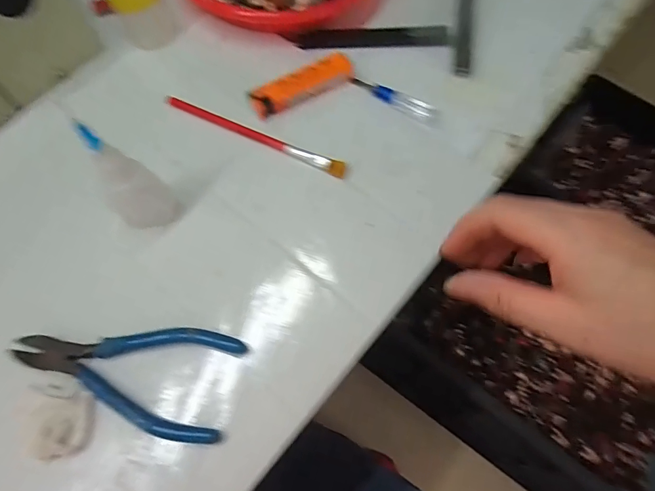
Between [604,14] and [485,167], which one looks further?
[604,14]

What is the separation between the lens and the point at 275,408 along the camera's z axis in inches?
9.47

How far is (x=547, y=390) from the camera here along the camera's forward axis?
700 mm

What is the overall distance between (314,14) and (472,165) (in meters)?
0.166

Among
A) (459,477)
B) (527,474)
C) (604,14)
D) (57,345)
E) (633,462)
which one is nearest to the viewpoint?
(57,345)

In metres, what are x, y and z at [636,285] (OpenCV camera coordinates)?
(0.130, 0.017, 0.178)

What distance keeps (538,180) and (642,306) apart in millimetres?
717

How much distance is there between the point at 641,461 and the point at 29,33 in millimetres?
928

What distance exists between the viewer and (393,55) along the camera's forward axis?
33.7cm

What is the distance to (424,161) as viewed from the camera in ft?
1.010

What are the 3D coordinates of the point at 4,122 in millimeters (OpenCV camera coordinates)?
(-230, -88, 303)

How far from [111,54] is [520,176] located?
2.374 ft

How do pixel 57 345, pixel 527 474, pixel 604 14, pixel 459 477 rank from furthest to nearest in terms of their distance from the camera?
pixel 459 477
pixel 527 474
pixel 604 14
pixel 57 345

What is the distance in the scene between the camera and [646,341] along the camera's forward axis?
17.9 cm

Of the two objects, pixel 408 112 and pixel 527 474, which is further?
pixel 527 474

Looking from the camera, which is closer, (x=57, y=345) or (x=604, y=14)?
(x=57, y=345)

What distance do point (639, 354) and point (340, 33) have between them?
0.289 meters

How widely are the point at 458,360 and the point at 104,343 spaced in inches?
23.25

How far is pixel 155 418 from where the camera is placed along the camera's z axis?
22.9 centimetres

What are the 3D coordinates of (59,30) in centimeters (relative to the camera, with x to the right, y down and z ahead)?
(-19.8, -15.9, 31.5)

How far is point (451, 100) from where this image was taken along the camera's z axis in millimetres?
330

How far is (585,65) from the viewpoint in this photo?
34.6cm

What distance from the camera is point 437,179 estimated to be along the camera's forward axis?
11.77 inches
